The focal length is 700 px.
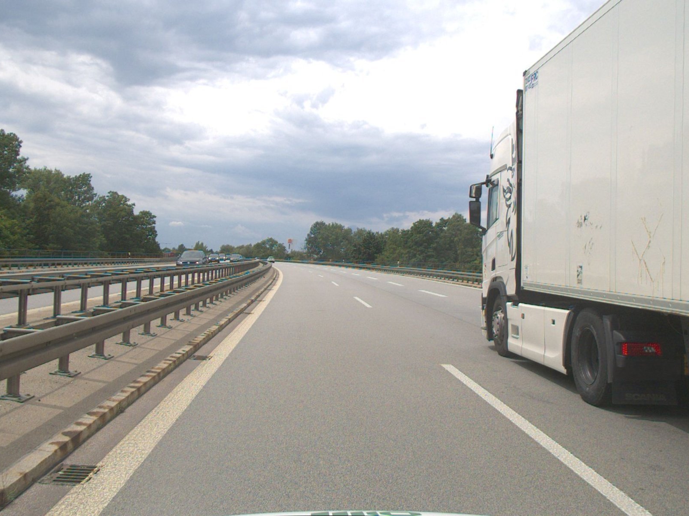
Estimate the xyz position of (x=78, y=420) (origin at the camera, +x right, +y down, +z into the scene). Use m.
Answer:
(-2.28, 1.33, 5.93)

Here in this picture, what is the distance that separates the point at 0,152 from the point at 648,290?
274 feet

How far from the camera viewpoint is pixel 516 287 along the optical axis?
10.5 m

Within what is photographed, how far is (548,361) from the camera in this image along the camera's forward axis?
902 cm

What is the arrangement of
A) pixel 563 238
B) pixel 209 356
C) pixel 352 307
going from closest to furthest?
pixel 563 238
pixel 209 356
pixel 352 307

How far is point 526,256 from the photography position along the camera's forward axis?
10.1 m

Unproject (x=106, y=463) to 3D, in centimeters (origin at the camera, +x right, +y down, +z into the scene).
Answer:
(-178, 146, 516)

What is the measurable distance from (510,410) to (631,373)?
1210mm

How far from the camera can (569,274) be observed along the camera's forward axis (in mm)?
8199

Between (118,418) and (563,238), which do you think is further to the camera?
(563,238)

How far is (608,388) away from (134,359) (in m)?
5.83

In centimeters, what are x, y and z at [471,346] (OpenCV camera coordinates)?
(225, 149, 1238)

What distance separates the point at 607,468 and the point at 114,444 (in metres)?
3.86

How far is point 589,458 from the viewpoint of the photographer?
5440 millimetres

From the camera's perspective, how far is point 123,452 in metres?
5.45

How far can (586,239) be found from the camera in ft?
25.2

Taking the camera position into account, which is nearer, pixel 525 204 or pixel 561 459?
pixel 561 459

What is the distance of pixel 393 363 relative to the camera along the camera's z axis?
1016 cm

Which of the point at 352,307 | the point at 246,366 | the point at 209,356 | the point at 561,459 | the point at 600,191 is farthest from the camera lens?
the point at 352,307

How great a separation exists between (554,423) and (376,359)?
4.27 meters

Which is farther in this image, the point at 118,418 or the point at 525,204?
the point at 525,204

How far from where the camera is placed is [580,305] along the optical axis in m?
9.54

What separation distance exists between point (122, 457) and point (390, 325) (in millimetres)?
10850
